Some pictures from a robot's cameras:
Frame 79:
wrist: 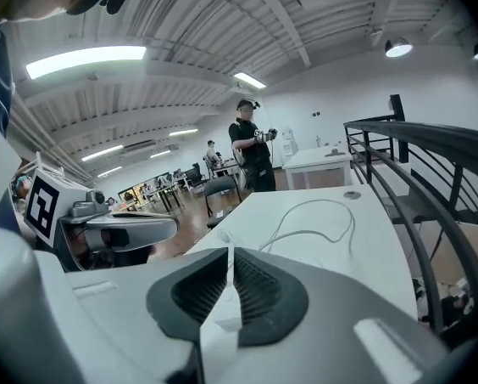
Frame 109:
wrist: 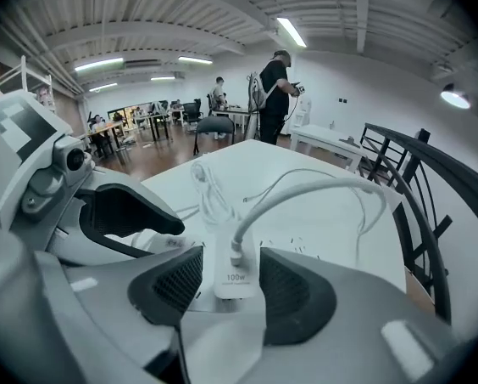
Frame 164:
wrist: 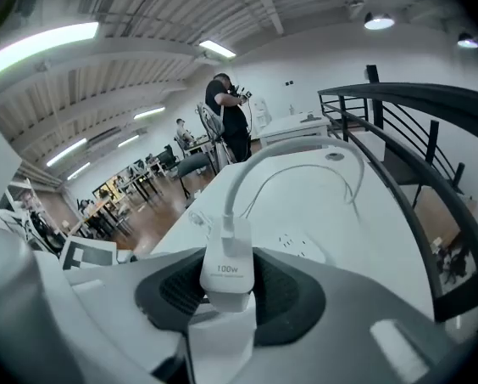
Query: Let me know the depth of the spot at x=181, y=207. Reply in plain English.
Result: Maybe 2.50 m.
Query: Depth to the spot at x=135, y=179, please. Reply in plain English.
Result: That's 2.82 m.
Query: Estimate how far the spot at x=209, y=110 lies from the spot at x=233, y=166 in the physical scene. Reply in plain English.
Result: ~0.84 m
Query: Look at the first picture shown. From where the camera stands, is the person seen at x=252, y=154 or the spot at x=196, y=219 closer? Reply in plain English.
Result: I'd say the person seen at x=252, y=154.
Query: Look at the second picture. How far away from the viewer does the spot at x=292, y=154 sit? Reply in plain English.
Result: Depth: 0.47 m.
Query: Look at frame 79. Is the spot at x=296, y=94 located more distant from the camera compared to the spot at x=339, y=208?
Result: yes
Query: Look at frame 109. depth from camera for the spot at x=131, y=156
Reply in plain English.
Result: It's roughly 2.59 m from the lens.
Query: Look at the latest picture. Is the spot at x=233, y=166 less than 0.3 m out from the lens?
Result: no
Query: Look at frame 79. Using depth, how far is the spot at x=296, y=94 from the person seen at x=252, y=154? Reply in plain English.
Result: ~2.92 m
